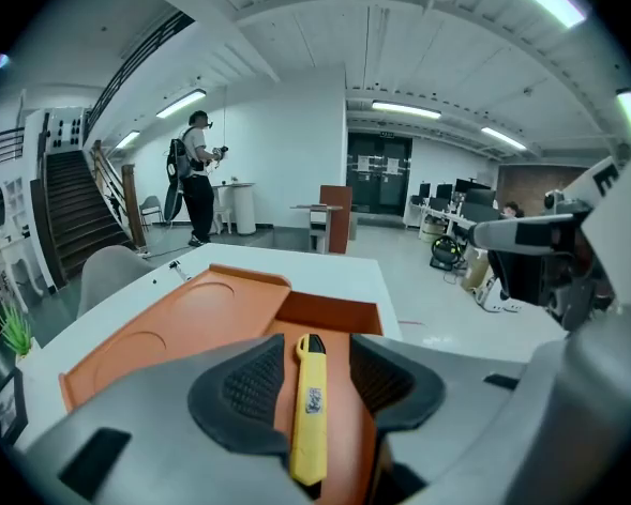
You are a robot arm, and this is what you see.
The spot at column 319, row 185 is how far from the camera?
Estimated at 232.5 cm.
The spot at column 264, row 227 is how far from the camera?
Estimated at 270.5 cm.
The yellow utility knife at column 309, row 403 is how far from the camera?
Estimated at 11.4 cm.
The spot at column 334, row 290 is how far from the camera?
Estimated at 32.4 cm.
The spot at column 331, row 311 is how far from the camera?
Estimated at 20.7 cm.
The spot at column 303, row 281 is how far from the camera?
Estimated at 35.2 cm.
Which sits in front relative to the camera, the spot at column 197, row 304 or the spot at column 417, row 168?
The closer one is the spot at column 197, row 304.
